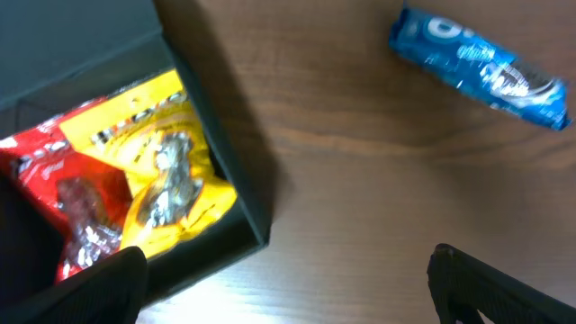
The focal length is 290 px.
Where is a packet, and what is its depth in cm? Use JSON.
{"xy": [474, 66], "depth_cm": 27.1}
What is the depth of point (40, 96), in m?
0.226
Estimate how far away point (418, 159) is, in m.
0.300
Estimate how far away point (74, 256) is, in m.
0.244
